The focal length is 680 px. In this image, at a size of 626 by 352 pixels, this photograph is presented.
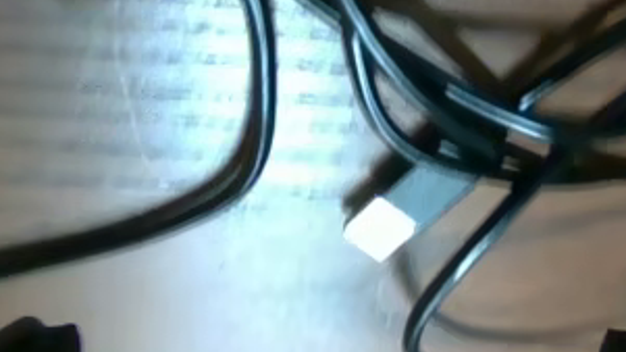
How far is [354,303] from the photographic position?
187mm

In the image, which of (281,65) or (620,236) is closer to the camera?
(281,65)

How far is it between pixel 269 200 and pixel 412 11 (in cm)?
5.6

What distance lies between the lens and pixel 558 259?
18.4 centimetres

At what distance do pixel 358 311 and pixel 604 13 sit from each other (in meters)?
0.103

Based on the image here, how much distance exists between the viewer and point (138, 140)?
0.451ft

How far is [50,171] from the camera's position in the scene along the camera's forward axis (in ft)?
0.462

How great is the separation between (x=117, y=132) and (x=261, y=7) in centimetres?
4.1

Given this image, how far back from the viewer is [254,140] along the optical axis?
0.460ft

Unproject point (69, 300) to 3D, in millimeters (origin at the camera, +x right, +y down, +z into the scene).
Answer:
(-59, 30, 172)

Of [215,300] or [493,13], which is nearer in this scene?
[493,13]

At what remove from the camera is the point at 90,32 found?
118mm

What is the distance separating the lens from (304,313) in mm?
188

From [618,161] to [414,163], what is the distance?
0.167 feet

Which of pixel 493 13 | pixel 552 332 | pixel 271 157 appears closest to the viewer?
pixel 493 13

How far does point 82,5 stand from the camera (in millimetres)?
115

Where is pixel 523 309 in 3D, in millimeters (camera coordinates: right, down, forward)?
(62, 39, 200)

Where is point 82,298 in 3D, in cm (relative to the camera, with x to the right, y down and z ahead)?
(-5.6, 3.0, 17.2)

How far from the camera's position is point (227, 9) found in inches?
4.65

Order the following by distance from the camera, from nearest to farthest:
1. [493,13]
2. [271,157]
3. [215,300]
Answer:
[493,13] < [271,157] < [215,300]

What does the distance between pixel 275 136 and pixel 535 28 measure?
0.056 metres

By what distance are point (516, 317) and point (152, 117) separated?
0.417ft

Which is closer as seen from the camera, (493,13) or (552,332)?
(493,13)
